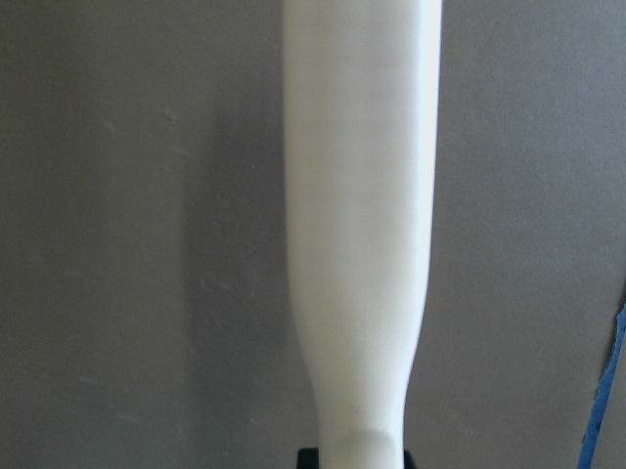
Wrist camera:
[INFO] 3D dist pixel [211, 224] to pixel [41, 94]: 107 millimeters
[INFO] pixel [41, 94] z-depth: 229 millimeters
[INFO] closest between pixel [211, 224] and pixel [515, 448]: Pixel [211, 224]
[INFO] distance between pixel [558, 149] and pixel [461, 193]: 64 millimeters
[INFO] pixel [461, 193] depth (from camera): 265 millimeters
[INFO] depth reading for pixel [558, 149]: 267 millimeters
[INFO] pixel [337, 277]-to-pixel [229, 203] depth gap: 141 millimeters
